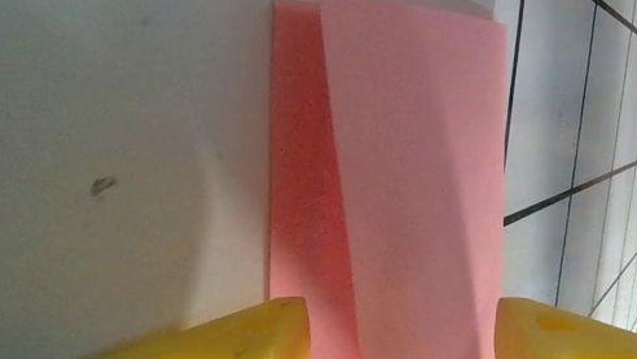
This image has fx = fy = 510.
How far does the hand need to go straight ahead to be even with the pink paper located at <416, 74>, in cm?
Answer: 5.0
